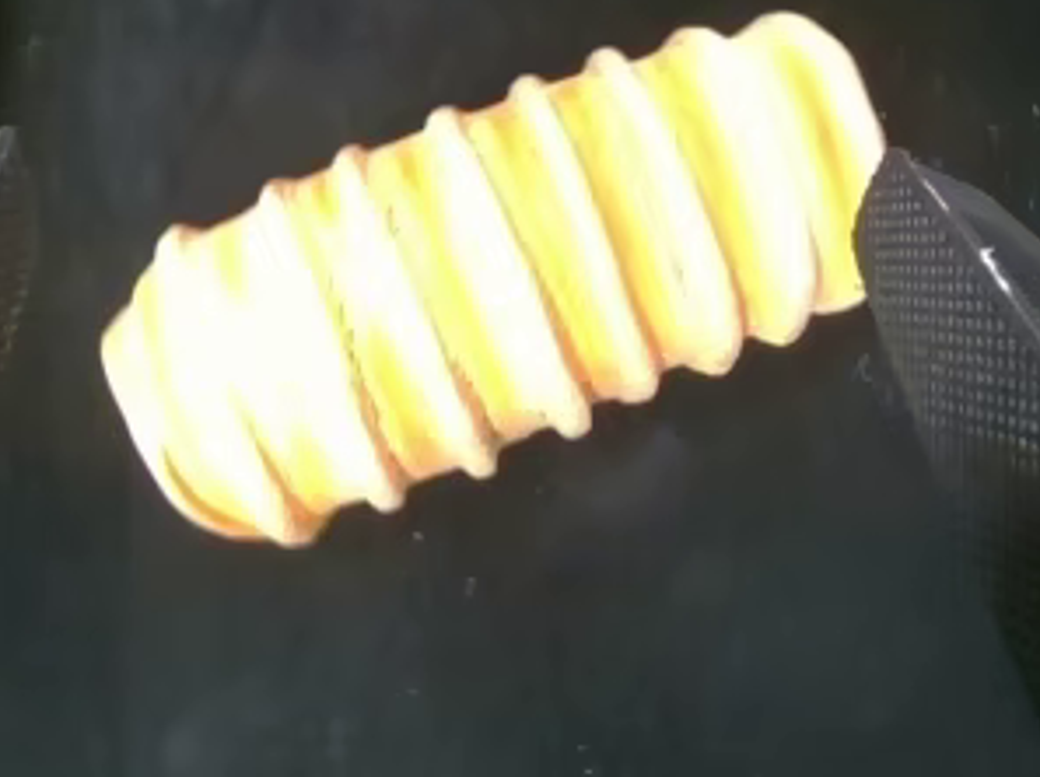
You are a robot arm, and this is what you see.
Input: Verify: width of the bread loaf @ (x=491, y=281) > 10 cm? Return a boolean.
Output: false
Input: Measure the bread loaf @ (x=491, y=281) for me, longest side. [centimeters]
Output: approx. 13.9 cm
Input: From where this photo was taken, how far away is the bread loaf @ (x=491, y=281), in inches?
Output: approx. 7.5 in
